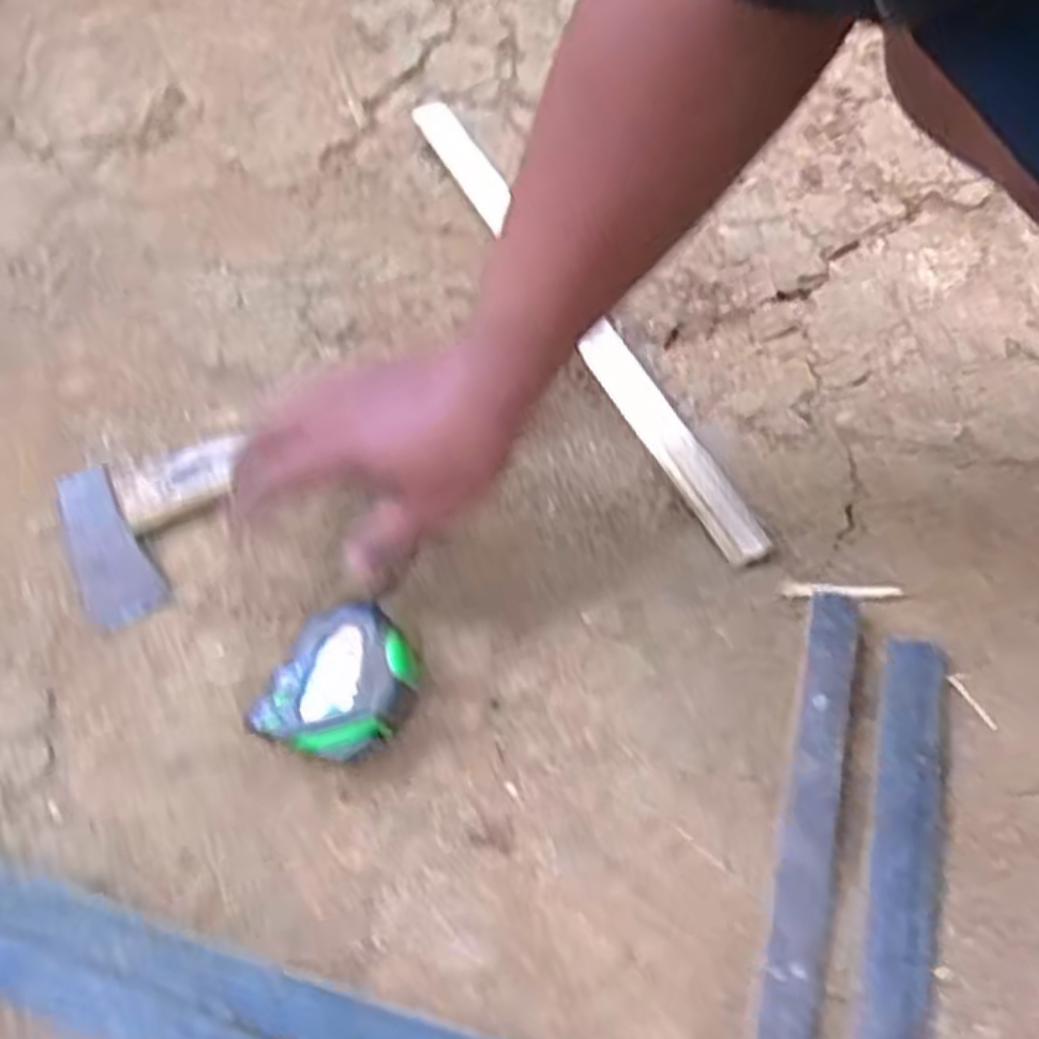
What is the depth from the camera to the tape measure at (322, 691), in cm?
51.7
